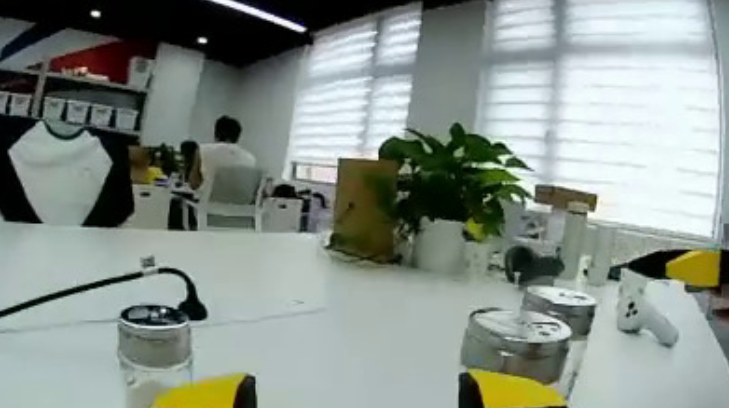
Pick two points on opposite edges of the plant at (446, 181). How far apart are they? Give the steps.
Actual size ≈ 28.2 cm
Edges: (398, 185), (517, 177)
Size in pixels = √((517 - 398)² + (185 - 177)²) = 119 px
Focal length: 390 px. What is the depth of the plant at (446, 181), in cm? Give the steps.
Distance from the camera = focal length · actual size / size in pixels = 390 · 28.2 / 119 = 92.4 cm
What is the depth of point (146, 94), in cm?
420.7
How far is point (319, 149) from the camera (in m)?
3.971
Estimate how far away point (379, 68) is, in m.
3.473
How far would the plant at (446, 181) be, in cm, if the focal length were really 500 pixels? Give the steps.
Distance from the camera = focal length · actual size / size in pixels = 500 · 28.2 / 119 = 118.5 cm
